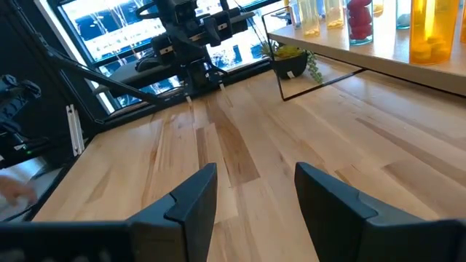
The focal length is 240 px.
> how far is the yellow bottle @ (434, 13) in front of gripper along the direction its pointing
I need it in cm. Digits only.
6.5
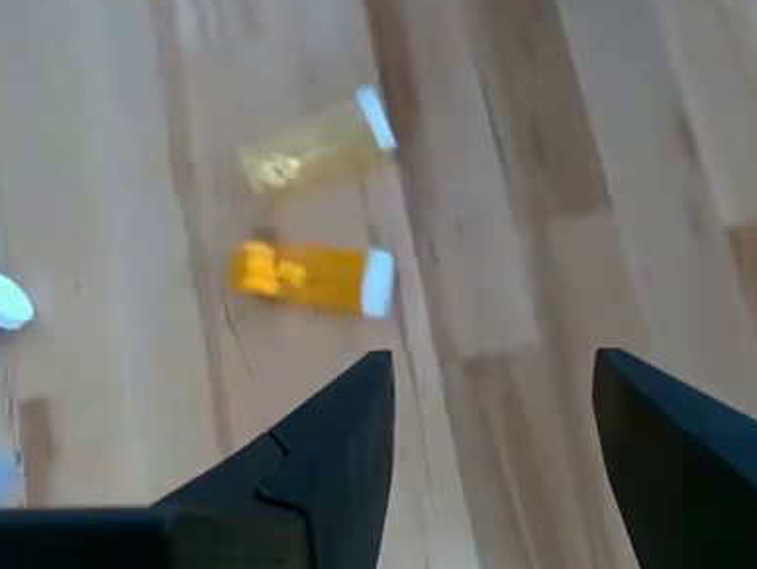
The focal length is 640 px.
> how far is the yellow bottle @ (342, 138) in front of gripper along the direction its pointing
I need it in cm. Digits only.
19.1
